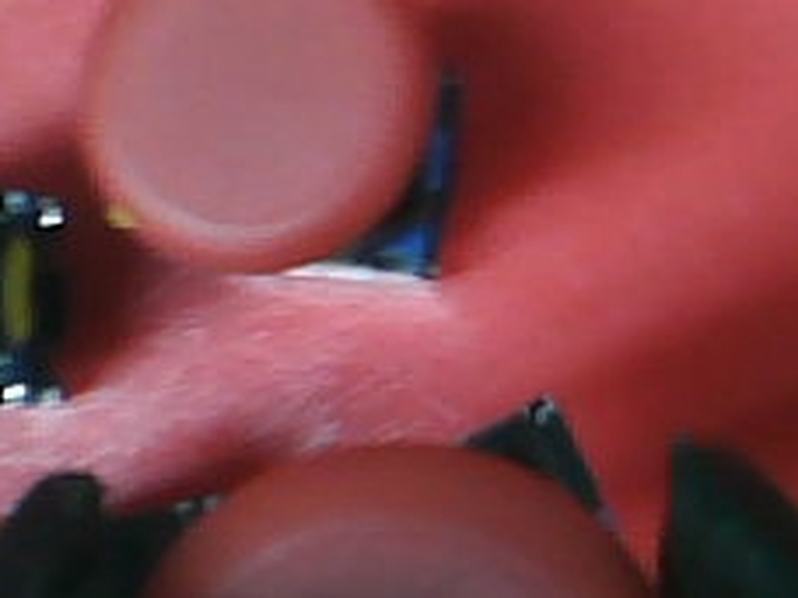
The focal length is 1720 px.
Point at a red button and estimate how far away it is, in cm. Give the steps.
Location: (257, 106)
Edge pixels: (90, 77), (427, 115)
Size in the image = √((427 - 90)² + (115 - 77)²) = 339 px
Actual size ≈ 3.6 cm
Depth = focal length × actual size / size in the image = 1720 × 3.6 / 339 = 18.3 cm
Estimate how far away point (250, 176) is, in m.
0.181
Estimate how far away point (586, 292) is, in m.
0.250
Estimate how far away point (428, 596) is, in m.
0.100
